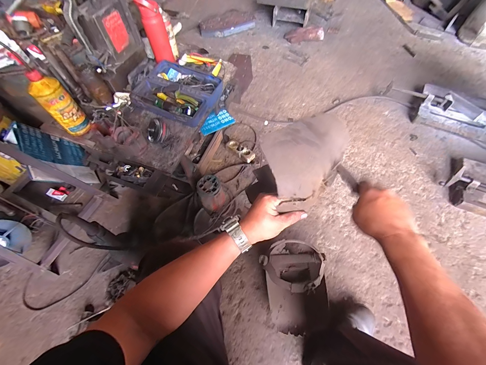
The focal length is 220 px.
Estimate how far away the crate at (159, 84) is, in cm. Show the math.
Edge pixels: (141, 80), (215, 106)
Physical size ≈ 30.2 cm
Apparent size = sqrt((215 - 141)^2 + (106 - 80)^2) = 78 px
Depth = focal length * physical size / apparent size = 220 * 30.2 / 78 = 85.2 cm
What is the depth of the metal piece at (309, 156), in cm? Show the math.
Edge pixels: (267, 164), (348, 134)
Physical size ≈ 17.8 cm
Apparent size = sqrt((348 - 267)^2 + (164 - 134)^2) = 86 px
Depth = focal length * physical size / apparent size = 220 * 17.8 / 86 = 45.5 cm
